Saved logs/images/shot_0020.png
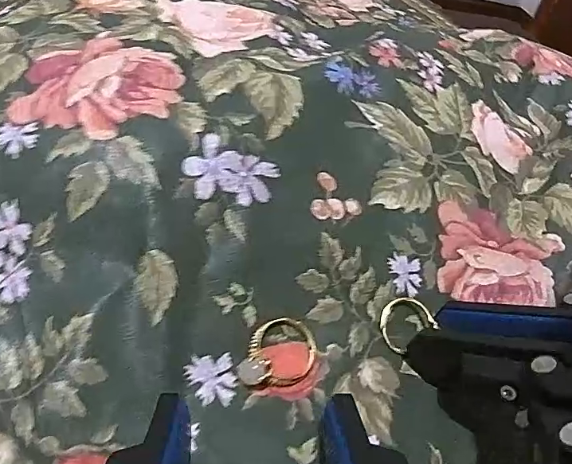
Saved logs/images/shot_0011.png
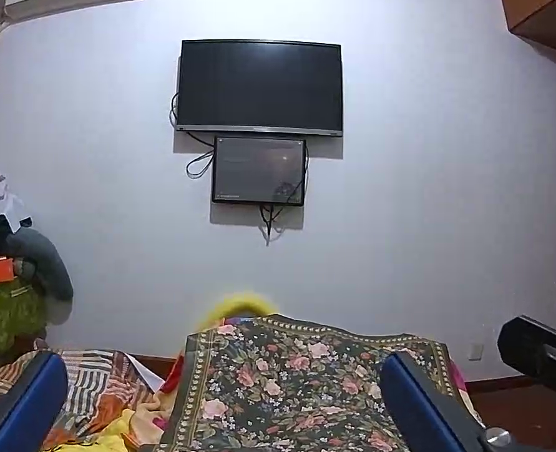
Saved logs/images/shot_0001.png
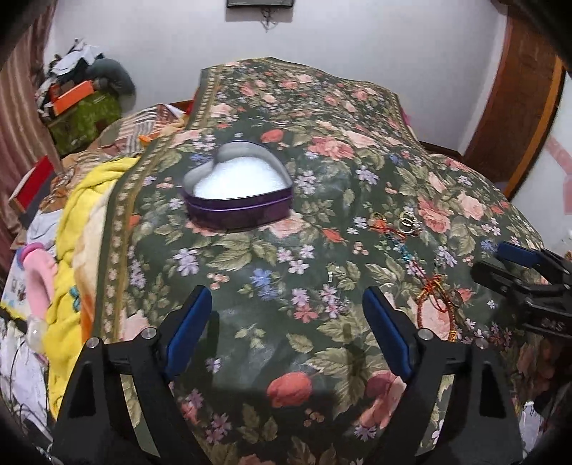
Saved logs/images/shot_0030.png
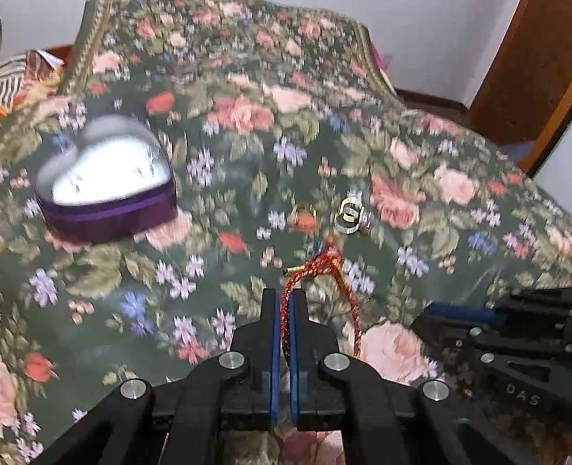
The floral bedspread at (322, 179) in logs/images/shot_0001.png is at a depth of 234 mm.
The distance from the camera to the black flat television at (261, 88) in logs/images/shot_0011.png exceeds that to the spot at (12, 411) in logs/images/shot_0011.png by 1524 mm.
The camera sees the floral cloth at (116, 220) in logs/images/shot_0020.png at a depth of 133 mm.
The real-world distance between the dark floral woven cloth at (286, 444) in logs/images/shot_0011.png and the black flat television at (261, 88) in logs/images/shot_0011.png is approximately 1412 mm.
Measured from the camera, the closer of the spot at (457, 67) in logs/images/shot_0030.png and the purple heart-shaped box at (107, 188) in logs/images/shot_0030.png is the purple heart-shaped box at (107, 188) in logs/images/shot_0030.png.
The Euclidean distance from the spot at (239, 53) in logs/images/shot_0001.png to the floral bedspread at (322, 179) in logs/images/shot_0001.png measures 1373 mm.
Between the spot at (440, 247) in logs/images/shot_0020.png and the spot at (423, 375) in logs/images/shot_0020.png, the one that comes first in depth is the spot at (423, 375) in logs/images/shot_0020.png.
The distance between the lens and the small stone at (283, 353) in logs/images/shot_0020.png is 136 mm.
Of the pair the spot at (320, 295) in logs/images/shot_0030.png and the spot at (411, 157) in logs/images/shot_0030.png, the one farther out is the spot at (411, 157) in logs/images/shot_0030.png.
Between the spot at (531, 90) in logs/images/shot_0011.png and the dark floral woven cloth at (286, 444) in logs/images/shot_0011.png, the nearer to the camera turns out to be the dark floral woven cloth at (286, 444) in logs/images/shot_0011.png.
